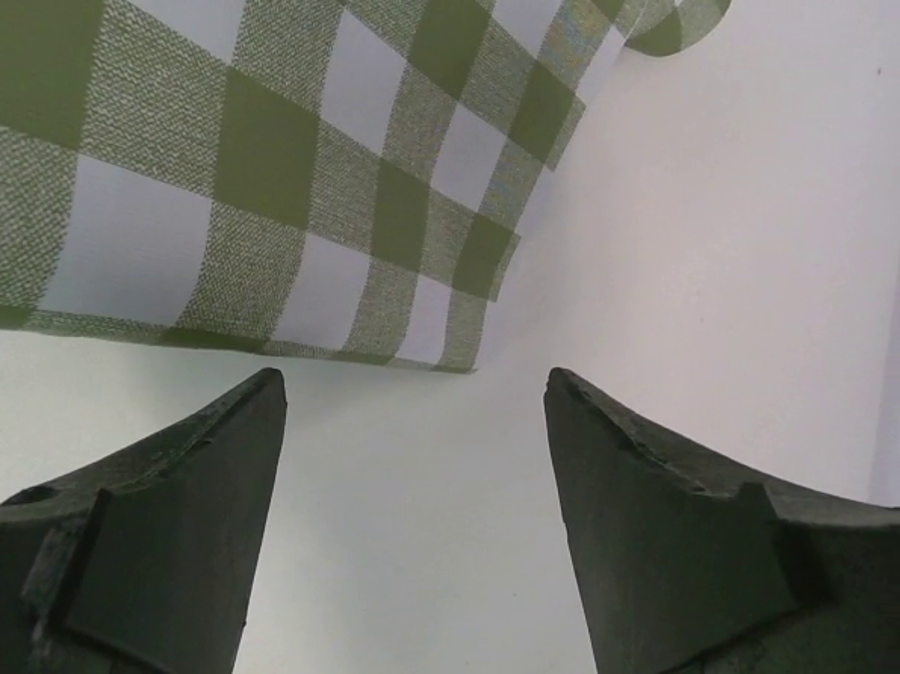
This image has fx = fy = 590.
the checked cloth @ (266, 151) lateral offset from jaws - Left 3 cm.
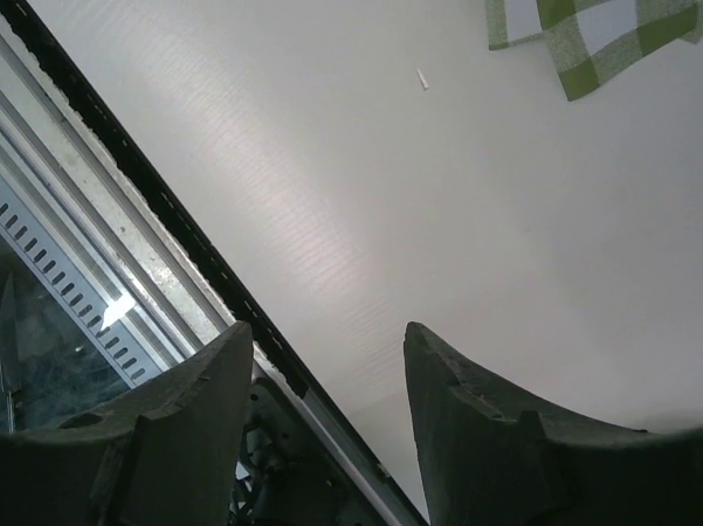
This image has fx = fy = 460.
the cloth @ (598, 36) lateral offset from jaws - Right 14 cm.
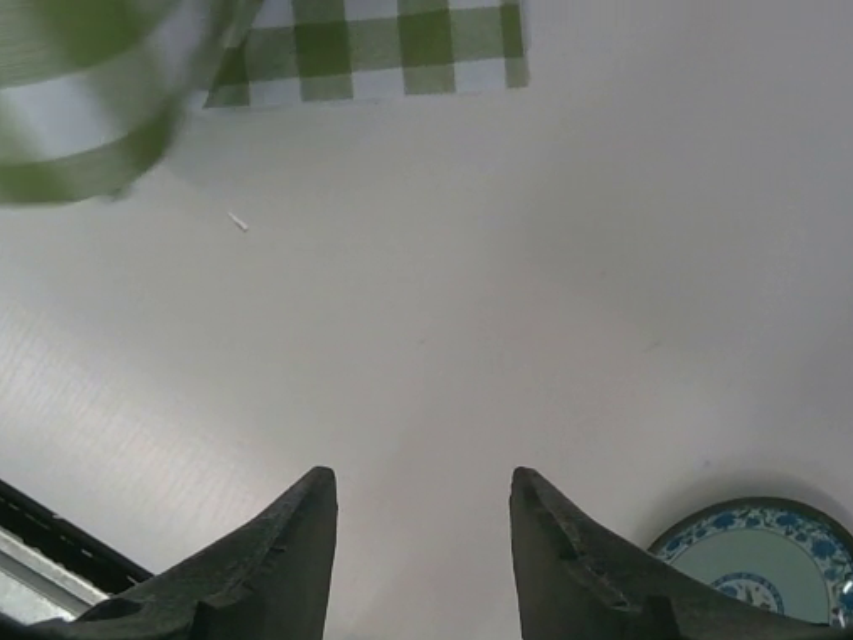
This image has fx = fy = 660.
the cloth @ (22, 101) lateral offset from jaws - Left 11 cm.
